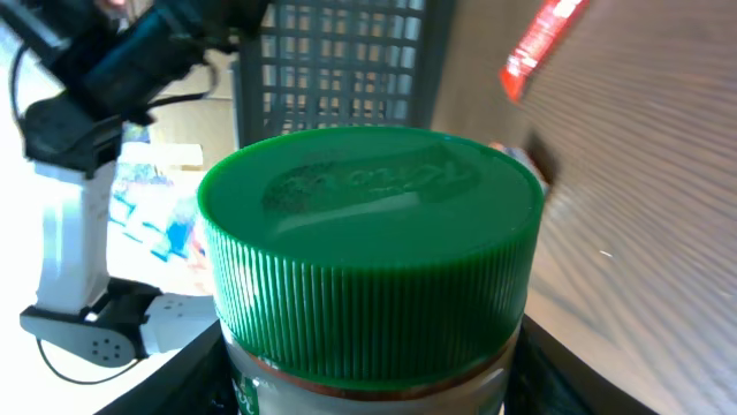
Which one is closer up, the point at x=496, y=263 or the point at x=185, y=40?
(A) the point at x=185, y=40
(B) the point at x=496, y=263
(B) the point at x=496, y=263

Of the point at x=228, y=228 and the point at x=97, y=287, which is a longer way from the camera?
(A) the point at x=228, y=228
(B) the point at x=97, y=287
(B) the point at x=97, y=287

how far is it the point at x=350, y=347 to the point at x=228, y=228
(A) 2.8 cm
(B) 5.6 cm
(A) 2.8 cm

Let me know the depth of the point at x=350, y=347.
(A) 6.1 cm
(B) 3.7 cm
(A) 6.1 cm

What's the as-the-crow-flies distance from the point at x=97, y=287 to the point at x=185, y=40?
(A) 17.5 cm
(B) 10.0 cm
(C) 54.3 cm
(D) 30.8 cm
(D) 30.8 cm

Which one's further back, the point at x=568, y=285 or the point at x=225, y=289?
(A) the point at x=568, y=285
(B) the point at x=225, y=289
(A) the point at x=568, y=285

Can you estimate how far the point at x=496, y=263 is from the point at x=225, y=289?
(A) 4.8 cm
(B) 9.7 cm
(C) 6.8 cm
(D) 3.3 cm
(A) 4.8 cm

